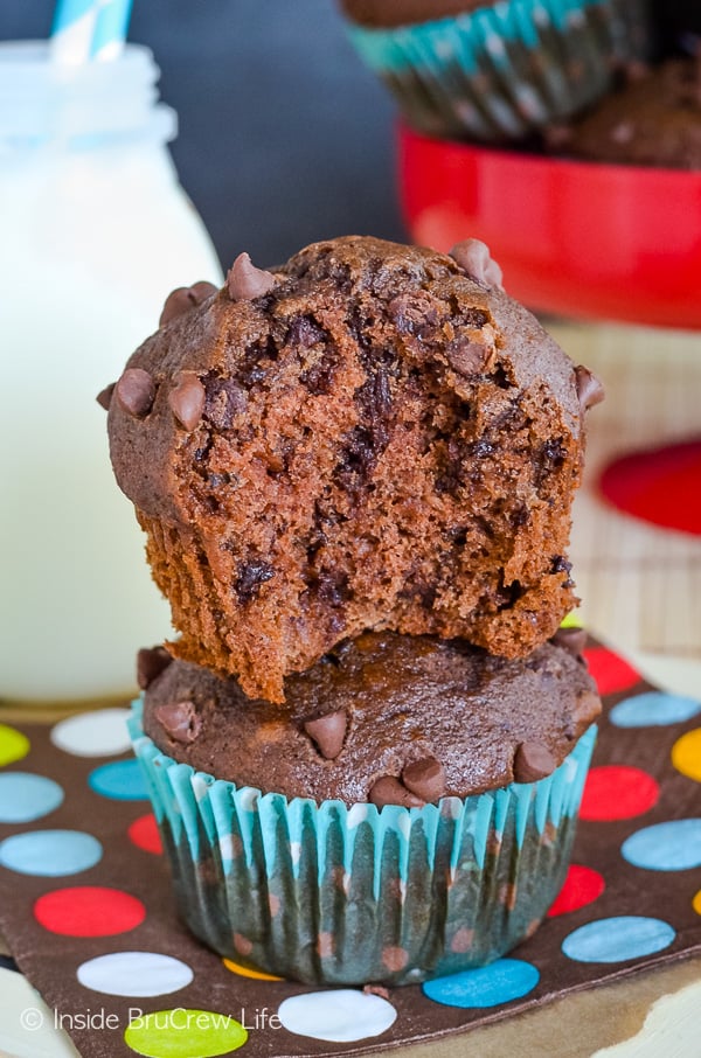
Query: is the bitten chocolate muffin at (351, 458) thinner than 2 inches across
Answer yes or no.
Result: no
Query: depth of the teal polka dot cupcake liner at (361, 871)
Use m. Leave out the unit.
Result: 0.313
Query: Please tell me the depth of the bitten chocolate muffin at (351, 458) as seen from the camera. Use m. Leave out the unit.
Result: 0.307
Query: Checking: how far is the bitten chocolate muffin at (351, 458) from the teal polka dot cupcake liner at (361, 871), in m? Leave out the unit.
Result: 0.063
